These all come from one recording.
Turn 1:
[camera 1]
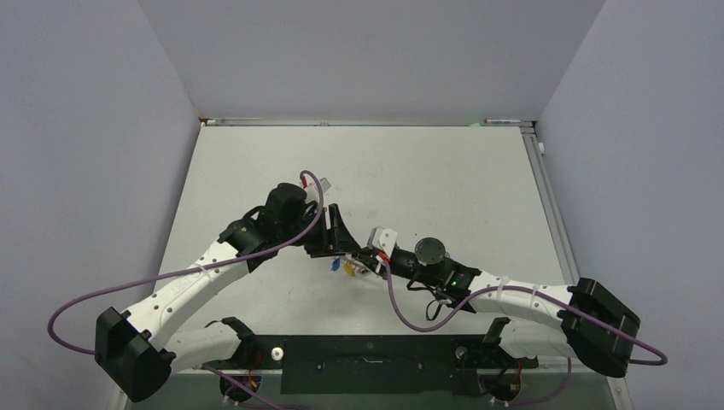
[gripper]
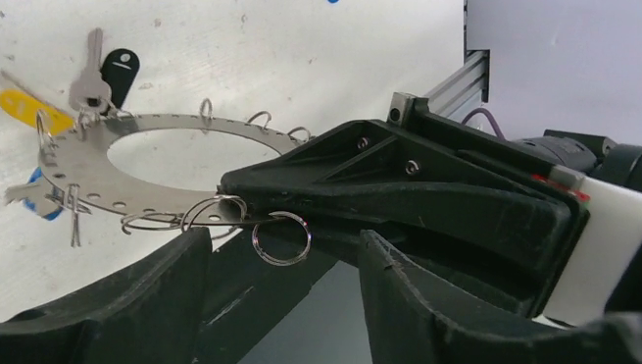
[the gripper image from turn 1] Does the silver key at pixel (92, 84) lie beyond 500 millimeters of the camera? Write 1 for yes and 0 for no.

0

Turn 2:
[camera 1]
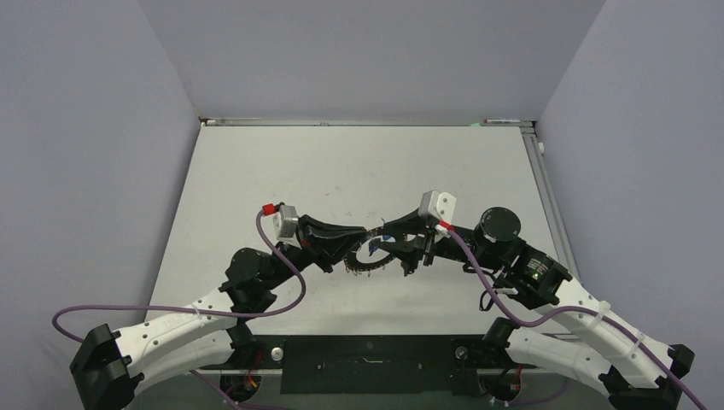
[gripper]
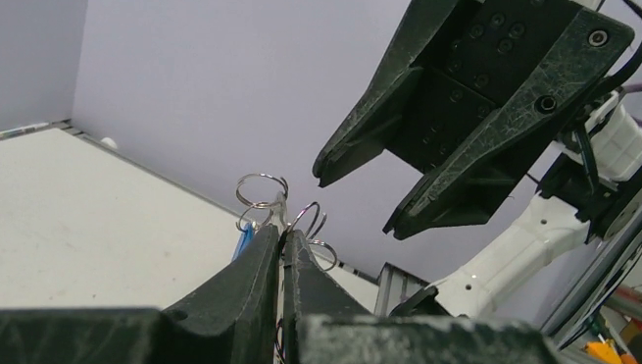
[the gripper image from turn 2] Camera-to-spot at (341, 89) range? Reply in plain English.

The spot at (341, 89) has a depth from the camera of 748 millimeters.

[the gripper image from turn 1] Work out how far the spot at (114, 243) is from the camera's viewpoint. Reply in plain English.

The distance from the camera to the spot at (114, 243) is 302 millimeters.

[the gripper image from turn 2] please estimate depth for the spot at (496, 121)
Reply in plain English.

Relative to the camera, the spot at (496, 121) sits at a depth of 172 millimeters.

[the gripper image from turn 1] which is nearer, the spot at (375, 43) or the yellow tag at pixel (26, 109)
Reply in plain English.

Of the spot at (375, 43) and the yellow tag at pixel (26, 109), nearest the camera position is the yellow tag at pixel (26, 109).

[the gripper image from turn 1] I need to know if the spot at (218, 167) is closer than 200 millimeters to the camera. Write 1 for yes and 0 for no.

0

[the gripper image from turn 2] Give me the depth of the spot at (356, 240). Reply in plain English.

The depth of the spot at (356, 240) is 833 millimeters.

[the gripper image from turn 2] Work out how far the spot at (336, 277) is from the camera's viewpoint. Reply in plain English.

The depth of the spot at (336, 277) is 739 millimeters.

